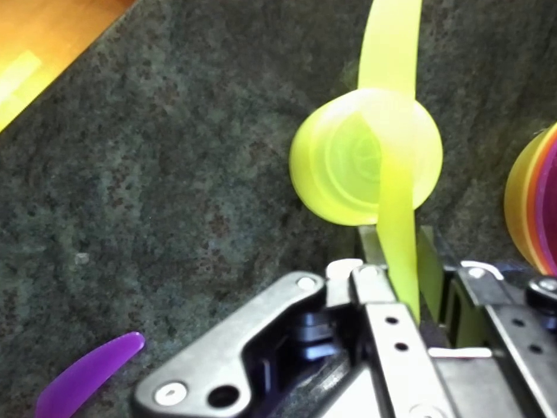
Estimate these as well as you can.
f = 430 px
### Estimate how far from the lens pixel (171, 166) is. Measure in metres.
Its depth is about 0.26 m.

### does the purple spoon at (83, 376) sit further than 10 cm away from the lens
yes

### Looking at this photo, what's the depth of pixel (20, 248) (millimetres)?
About 271 mm.

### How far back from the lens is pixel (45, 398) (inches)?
That's 11 in.

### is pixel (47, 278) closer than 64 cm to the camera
yes

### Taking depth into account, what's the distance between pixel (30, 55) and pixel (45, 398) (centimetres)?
About 114 cm.

